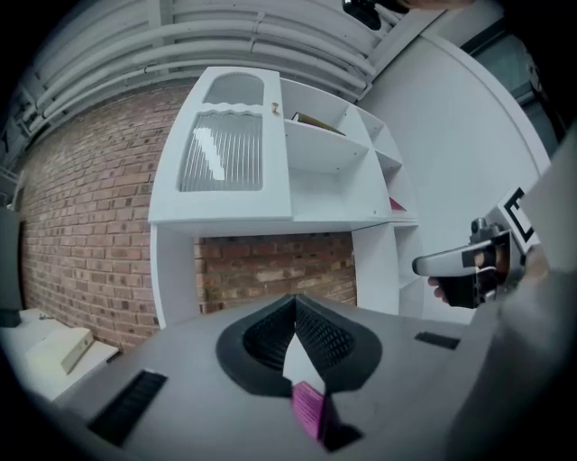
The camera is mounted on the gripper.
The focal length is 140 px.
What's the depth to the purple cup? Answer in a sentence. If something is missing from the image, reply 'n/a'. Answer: n/a
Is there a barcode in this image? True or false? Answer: false
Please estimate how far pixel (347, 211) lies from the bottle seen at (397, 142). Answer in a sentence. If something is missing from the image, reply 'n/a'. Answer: n/a
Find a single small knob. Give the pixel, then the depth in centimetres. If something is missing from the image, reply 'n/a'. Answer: (275, 109), 32 cm
